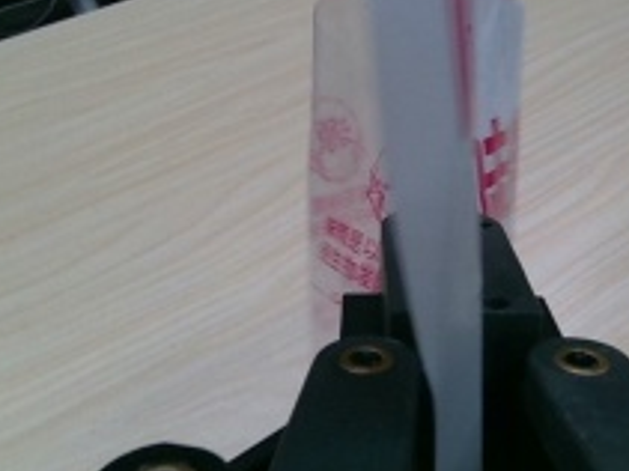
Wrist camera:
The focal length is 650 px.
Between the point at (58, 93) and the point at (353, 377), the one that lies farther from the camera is the point at (58, 93).
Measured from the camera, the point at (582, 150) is 13.5 inches away.
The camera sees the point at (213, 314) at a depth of 11.8 inches.
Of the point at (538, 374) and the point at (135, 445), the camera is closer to the point at (538, 374).
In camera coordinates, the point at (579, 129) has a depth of 13.9 inches.
